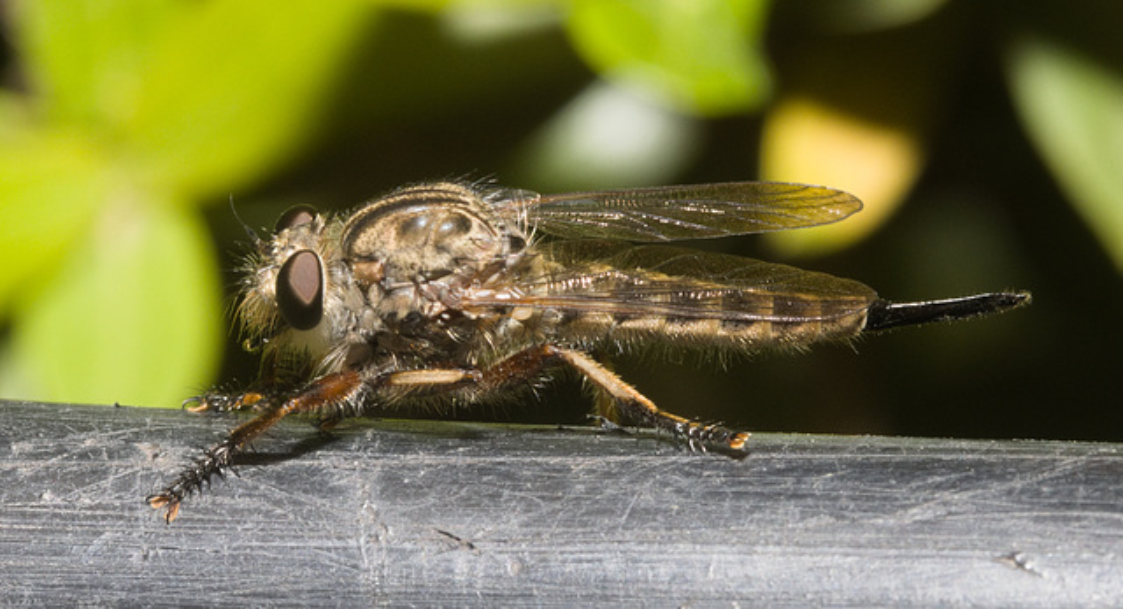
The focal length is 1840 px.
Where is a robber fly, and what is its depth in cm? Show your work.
Pixel: (527, 302)
Edge pixels: (190, 401), (1025, 295)
Span in pixels = √((1025 − 190)² + (401 − 295)²) = 842 px
Real span ≈ 2.5 cm
Distance from the camera = focal length × real span / span in pixels = 1840 × 2.5 / 842 = 5.5 cm
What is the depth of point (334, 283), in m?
0.055
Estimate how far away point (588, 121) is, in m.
0.060
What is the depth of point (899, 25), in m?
0.057
